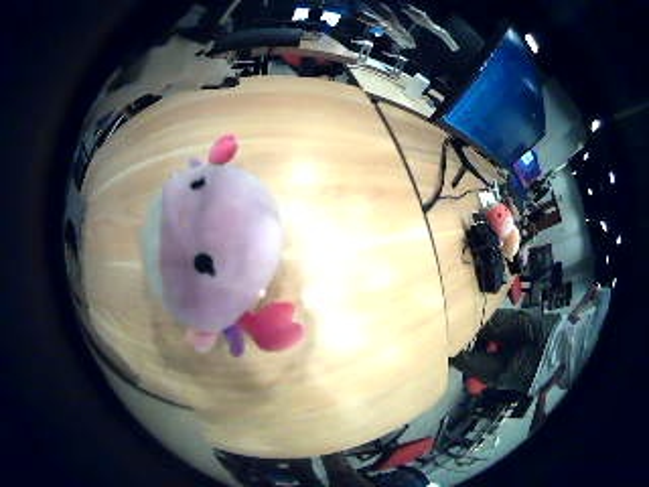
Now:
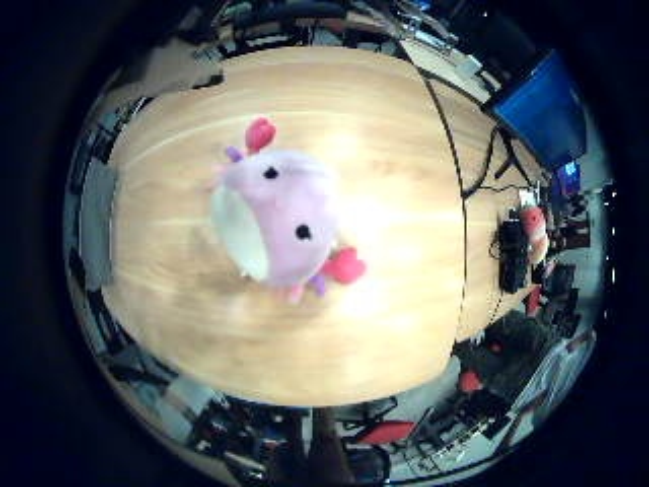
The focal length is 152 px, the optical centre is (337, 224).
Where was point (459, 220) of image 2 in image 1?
[425, 234]
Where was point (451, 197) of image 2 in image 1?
[412, 213]
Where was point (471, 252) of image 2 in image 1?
[444, 264]
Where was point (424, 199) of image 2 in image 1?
[386, 219]
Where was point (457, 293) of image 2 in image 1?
[439, 310]
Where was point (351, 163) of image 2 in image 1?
[303, 189]
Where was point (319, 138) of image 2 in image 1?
[267, 166]
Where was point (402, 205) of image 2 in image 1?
[363, 229]
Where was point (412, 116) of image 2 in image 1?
[364, 138]
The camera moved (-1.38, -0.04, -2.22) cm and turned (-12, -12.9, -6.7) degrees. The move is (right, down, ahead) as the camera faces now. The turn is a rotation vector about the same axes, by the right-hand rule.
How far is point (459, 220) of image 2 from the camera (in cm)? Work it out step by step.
In image 1: (425, 234)
Lens distortion: too large to triangulate
Estimated depth ≈ 21.0 cm
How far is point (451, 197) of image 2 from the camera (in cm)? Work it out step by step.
In image 1: (412, 213)
Lens distortion: too large to triangulate
Estimated depth ≈ 21.1 cm
